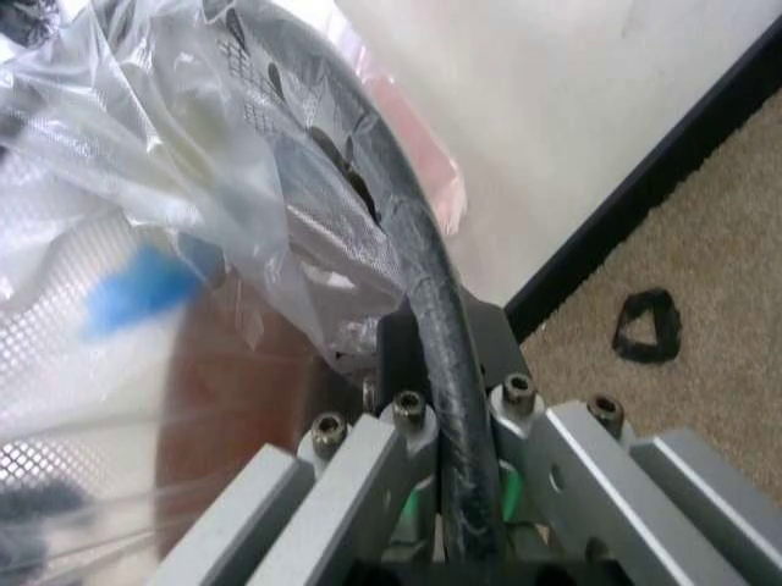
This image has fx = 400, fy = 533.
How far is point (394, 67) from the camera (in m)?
0.353
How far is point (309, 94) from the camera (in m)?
0.113
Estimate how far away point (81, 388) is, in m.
0.179
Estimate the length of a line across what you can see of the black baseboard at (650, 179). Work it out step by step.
Physical size ~ 4.5 cm
Edges: (638, 167), (667, 196)
Size in the image = sqrt((667 - 638)**2 + (196 - 167)**2) = 41 px
